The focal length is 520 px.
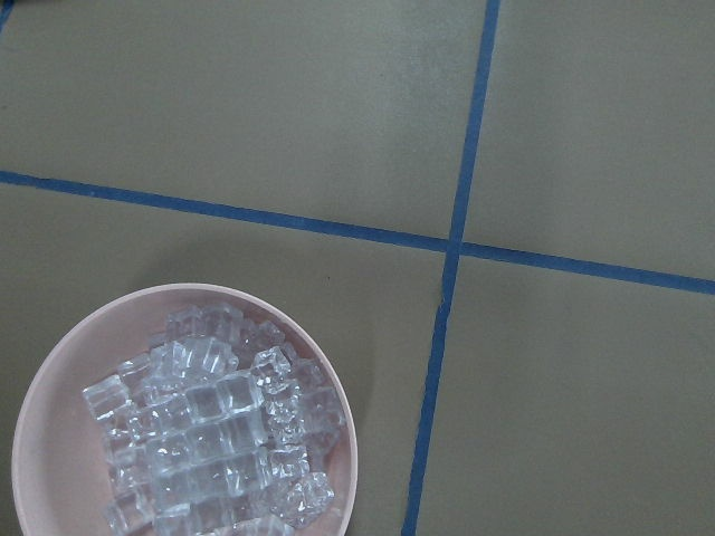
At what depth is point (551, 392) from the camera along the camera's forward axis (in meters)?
0.376

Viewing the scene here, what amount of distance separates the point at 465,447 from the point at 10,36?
50.0cm

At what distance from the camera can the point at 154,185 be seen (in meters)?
0.413

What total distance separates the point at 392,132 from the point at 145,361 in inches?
9.76

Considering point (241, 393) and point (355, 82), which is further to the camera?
point (355, 82)

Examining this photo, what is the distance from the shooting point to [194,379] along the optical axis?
1.089 feet

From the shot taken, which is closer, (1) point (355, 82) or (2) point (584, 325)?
(2) point (584, 325)

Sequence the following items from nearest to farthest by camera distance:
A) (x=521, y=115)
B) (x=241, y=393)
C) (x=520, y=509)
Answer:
1. (x=241, y=393)
2. (x=520, y=509)
3. (x=521, y=115)

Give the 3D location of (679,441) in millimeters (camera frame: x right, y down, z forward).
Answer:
(229, 125, 367)

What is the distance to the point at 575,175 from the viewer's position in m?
0.390

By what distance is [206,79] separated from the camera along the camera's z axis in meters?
0.419

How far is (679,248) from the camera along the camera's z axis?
38.0 centimetres

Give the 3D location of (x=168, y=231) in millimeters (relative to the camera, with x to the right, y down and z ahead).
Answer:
(-151, -27, 408)

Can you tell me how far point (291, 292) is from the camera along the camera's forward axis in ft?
1.301

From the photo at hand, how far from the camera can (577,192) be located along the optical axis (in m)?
0.389

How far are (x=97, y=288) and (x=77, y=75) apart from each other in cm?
17.9

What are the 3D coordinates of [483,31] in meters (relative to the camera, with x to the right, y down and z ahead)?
(0.098, -0.185, 0.407)

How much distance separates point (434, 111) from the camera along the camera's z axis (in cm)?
40.3

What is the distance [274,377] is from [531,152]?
25.2 centimetres

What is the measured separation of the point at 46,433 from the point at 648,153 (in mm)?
458

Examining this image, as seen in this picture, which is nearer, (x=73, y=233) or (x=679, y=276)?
(x=679, y=276)

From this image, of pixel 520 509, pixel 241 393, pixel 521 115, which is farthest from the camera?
pixel 521 115

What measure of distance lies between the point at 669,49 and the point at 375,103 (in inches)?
9.00
